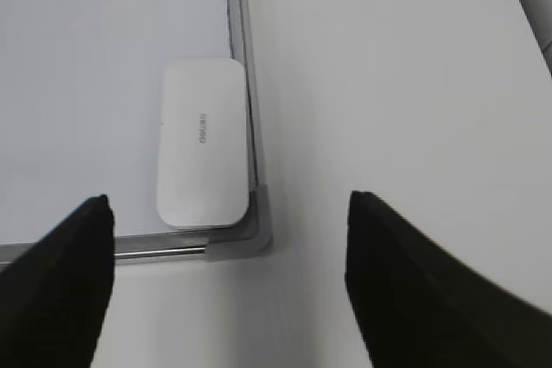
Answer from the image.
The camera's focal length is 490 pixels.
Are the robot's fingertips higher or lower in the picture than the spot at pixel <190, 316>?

higher

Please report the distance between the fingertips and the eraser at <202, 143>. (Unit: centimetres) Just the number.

22.1

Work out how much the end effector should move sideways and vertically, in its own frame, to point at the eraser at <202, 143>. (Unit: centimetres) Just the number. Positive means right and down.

-1.4, 8.0

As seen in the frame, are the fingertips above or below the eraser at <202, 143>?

below

